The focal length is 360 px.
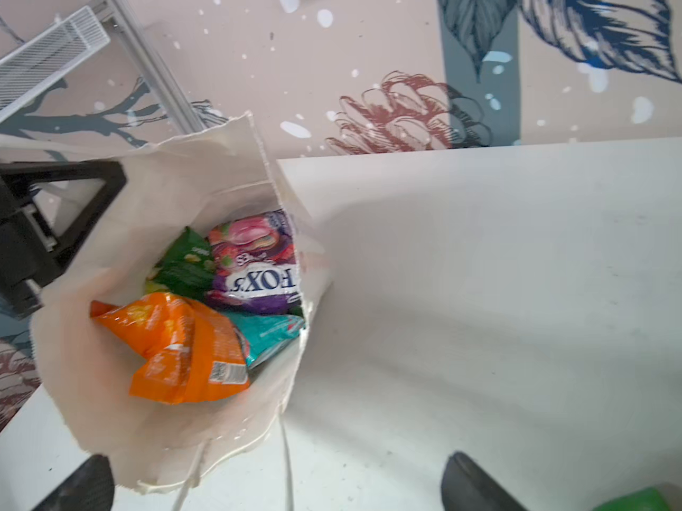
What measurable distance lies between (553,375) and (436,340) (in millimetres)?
95

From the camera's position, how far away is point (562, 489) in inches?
10.96

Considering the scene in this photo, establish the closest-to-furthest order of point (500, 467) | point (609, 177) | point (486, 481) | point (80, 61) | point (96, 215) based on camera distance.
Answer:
point (486, 481)
point (96, 215)
point (500, 467)
point (609, 177)
point (80, 61)

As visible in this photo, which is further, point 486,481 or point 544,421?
point 544,421

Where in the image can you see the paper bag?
(124, 405)

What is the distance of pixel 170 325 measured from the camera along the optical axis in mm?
259

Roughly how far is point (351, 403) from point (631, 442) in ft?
0.674

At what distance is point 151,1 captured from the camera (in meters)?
0.608

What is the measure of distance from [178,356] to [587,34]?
51.4 centimetres

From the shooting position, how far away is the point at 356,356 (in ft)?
1.284

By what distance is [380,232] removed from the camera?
0.505 meters

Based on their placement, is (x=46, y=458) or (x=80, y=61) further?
(x=80, y=61)

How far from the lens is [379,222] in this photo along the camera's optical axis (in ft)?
1.701

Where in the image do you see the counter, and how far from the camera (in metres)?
(542, 284), 0.387 metres

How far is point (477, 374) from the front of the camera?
346 mm

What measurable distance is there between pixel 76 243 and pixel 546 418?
36.7 centimetres

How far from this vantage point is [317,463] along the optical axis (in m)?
0.330

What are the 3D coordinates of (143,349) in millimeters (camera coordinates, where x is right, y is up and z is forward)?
(-161, -71, 264)

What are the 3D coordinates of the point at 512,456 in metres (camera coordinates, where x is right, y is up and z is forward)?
(0.128, -0.146, 0.298)
